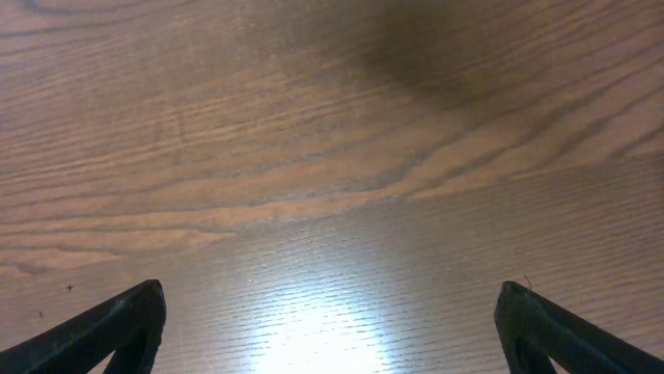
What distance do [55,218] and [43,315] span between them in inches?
3.36

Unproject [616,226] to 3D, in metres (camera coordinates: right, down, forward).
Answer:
(0.204, 0.029, 0.236)

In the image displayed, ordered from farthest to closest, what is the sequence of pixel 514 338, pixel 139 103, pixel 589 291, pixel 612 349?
pixel 139 103
pixel 589 291
pixel 514 338
pixel 612 349

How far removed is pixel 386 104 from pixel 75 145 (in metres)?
0.268

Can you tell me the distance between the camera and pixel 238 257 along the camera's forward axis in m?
0.271

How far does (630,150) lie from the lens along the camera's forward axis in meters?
0.235

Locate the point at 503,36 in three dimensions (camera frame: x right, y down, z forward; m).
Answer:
(0.129, -0.110, 0.247)

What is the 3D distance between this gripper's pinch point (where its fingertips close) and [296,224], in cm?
17.2

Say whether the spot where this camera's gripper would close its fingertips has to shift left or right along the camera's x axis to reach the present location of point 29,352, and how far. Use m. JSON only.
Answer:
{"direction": "left", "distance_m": 0.051}

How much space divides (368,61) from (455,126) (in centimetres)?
8.2

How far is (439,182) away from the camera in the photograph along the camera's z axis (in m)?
0.252

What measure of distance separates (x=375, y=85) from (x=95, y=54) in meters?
0.241

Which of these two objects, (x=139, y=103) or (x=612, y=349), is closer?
(x=612, y=349)

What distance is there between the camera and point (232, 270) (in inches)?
10.67

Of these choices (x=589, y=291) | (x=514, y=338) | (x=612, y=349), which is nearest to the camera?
(x=612, y=349)

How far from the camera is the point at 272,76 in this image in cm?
26.8

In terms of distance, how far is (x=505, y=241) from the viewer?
0.806 ft

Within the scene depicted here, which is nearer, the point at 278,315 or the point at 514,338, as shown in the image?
the point at 514,338

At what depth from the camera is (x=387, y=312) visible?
0.839 ft

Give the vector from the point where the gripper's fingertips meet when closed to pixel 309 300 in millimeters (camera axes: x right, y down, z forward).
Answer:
(-15, 55, 168)

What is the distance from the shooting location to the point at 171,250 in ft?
0.912

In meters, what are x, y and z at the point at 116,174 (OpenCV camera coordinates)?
(-0.181, -0.010, 0.285)

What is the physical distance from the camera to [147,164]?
0.281 metres

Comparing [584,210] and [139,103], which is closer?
[584,210]

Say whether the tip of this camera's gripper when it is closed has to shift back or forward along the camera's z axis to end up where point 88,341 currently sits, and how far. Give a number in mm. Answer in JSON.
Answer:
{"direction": "back", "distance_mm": 28}

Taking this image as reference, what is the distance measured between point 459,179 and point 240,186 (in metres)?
0.169

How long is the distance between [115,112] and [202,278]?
0.160m
